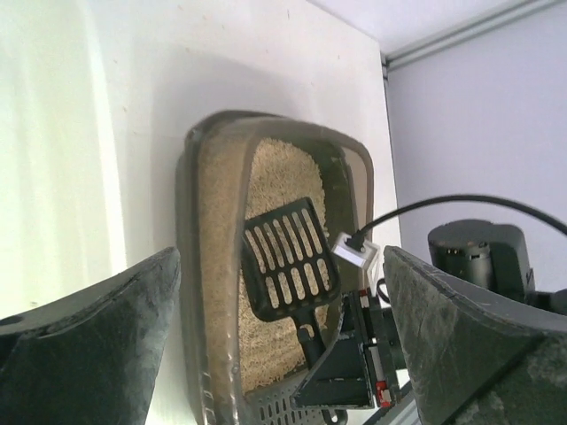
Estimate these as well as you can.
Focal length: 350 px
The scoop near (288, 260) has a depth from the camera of 0.372 meters.
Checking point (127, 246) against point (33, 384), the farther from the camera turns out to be point (127, 246).
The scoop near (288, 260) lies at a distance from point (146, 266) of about 0.260 meters.
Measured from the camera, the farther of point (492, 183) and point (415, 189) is point (415, 189).
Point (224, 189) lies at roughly 0.301 meters from the camera.
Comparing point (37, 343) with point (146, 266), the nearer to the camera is point (37, 343).
